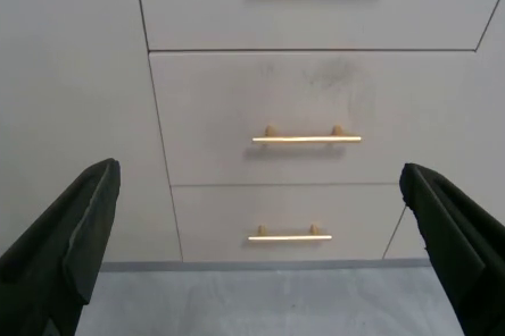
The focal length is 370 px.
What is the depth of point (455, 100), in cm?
48.9
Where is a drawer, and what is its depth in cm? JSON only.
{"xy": [208, 13], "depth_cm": 40.8}
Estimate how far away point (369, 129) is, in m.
0.517
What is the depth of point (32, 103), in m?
0.486
